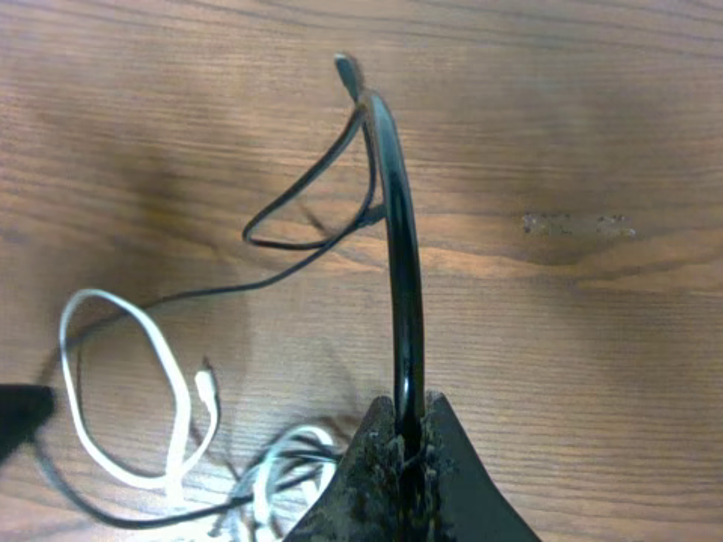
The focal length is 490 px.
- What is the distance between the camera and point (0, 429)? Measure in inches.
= 9.4
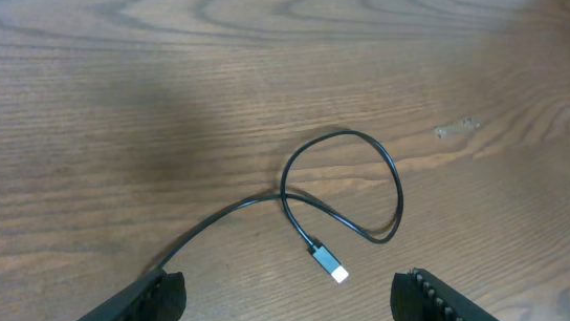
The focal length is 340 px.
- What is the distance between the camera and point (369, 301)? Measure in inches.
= 12.5
